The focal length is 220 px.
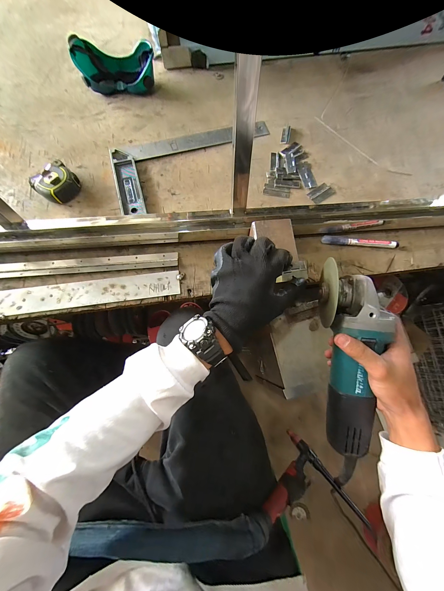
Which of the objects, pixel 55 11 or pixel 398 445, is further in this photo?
pixel 55 11

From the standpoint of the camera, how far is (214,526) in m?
0.258

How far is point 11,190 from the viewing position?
45.2 centimetres

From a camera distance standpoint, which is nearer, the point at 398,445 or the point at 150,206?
the point at 398,445

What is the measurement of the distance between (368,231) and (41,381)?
2.110ft

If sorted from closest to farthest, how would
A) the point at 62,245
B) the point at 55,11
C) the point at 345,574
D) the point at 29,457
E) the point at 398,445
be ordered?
the point at 29,457
the point at 398,445
the point at 62,245
the point at 55,11
the point at 345,574

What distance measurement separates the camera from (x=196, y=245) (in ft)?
1.359

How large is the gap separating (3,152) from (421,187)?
0.905 metres

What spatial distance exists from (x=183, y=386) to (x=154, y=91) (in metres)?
0.683

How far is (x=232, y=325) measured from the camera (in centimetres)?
26.4

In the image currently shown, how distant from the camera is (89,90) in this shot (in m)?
0.538

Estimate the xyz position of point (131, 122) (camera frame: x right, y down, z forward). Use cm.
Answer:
(-21.3, -40.7, 51.3)

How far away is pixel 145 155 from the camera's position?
47.1cm

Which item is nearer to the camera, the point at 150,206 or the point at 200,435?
the point at 200,435

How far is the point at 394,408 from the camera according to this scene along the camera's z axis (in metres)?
0.274

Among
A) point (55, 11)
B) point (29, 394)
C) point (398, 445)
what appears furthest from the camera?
point (55, 11)

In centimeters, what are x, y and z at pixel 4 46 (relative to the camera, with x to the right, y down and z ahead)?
(-59.9, -68.7, 60.1)

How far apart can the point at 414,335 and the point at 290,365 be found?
926 mm

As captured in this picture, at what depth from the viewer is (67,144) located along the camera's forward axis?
0.492 meters

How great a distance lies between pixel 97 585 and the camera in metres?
0.273

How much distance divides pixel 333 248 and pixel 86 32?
922 mm

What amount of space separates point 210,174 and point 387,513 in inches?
24.34

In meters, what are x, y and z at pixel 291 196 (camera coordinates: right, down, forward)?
(0.142, -0.202, 0.445)
